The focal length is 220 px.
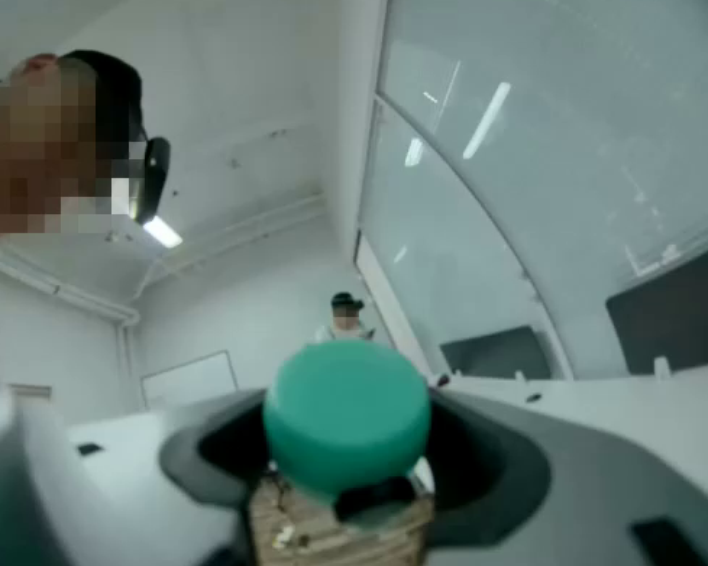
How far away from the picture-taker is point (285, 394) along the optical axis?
2.95 inches

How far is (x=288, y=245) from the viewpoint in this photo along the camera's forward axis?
136.45 inches

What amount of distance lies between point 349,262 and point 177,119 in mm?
2761

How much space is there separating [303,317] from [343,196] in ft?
5.769

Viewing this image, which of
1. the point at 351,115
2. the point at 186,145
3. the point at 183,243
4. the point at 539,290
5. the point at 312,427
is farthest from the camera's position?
the point at 183,243

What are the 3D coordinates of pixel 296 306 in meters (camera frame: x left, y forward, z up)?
(0.852, 3.112, -0.342)

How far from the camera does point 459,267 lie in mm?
1028

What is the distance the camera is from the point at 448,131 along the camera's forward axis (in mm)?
739

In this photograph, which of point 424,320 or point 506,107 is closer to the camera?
point 506,107

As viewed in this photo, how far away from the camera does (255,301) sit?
3.107 metres

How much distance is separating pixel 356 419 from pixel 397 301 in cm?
199.5

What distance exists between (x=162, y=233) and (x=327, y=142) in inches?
80.59

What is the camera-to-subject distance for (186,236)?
9.279ft

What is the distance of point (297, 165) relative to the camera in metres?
2.755

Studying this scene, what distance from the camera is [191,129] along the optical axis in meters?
1.663

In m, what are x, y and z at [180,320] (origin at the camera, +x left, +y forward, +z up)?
(2.818, 2.915, -0.614)

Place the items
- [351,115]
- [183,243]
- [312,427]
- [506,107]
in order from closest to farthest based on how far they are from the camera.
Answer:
[312,427]
[506,107]
[351,115]
[183,243]

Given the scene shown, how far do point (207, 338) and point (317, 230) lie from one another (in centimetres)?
247.3

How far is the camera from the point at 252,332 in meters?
2.949

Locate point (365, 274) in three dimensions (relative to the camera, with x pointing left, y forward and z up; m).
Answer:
(-0.159, 2.942, 0.119)

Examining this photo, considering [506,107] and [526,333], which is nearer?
[506,107]

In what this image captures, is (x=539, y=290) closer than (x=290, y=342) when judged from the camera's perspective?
Yes

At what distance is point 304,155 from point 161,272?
2.972 meters
